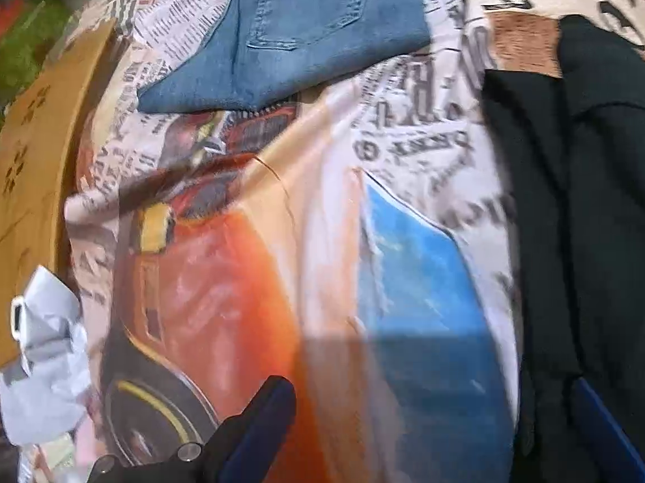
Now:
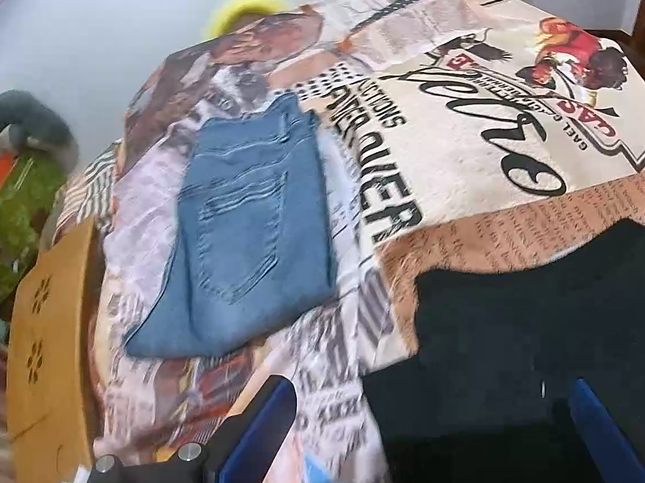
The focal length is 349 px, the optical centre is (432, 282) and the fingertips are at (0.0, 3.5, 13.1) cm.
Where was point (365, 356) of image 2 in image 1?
[461, 99]
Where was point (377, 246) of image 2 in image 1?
[488, 12]
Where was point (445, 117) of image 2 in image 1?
out of view
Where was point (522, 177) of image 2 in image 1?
[614, 22]
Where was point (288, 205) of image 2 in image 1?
out of view
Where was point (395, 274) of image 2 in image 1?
[500, 42]
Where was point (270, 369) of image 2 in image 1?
[332, 107]
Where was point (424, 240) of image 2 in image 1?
[530, 25]
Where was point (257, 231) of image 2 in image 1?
out of view
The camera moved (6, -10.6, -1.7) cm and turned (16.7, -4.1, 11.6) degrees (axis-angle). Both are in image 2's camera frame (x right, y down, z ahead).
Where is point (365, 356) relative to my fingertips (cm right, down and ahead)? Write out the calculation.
Match in image 1: (461, 99)
Lens distortion: too large to triangulate
Estimated depth ≈ 22.6 cm
Right of the camera ≈ -4.5 cm
Down from the camera ≈ 5.0 cm
From the fingertips = (right, down, depth) - fingertips = (-4.5, 5.0, 22.6) - (0.0, 3.5, 13.1) = (-4.5, 1.5, 9.5) cm
Would closing now pinch that exact spot? no
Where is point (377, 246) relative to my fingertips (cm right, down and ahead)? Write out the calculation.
Match in image 1: (488, 12)
Lens distortion: too large to triangulate
Estimated depth ≈ 24.6 cm
Right of the camera = (x - centre x) × depth / focal length = (377 - 432) × 24.6 / 349 = -3.9 cm
Down from the camera = (y - centre y) × depth / focal length = (246 - 282) × 24.6 / 349 = -2.5 cm
From the fingertips = (right, down, depth) - fingertips = (-3.9, -2.5, 24.6) - (0.0, 3.5, 13.1) = (-3.9, -6.0, 11.5) cm
Would closing now pinch that exact spot? no
